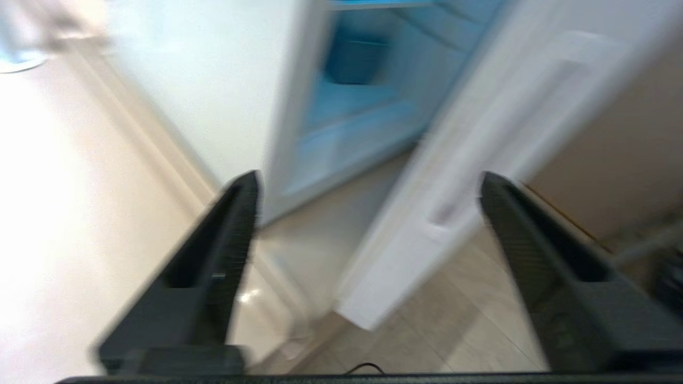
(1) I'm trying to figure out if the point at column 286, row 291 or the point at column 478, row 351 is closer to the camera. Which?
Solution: point at column 286, row 291
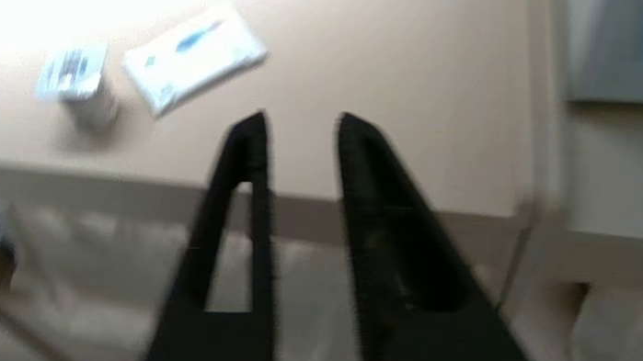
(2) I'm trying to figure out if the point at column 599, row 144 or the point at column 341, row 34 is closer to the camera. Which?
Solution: point at column 599, row 144
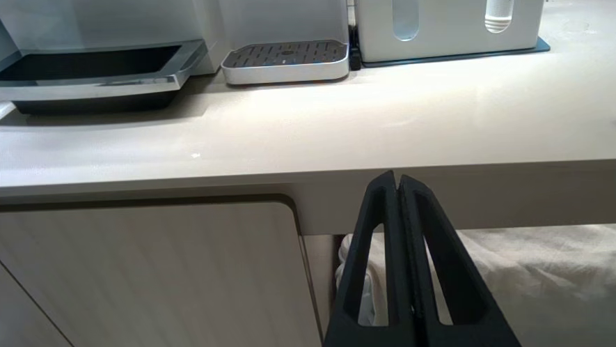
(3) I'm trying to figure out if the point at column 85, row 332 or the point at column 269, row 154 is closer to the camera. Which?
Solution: point at column 269, row 154
